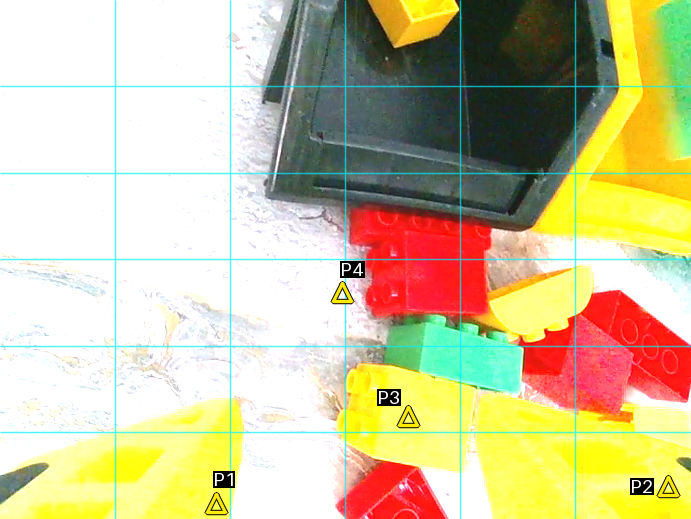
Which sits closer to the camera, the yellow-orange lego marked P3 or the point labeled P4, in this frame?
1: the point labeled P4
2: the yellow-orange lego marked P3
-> 2: the yellow-orange lego marked P3
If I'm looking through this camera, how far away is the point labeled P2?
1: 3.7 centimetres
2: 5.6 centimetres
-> 2: 5.6 centimetres
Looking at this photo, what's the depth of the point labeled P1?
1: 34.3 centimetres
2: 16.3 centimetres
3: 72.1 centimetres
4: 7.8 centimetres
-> 4: 7.8 centimetres
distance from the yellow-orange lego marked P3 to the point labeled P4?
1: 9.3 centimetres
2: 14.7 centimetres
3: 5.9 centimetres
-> 3: 5.9 centimetres
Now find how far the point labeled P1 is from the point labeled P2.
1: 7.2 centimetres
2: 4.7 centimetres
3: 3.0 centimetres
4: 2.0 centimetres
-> 1: 7.2 centimetres
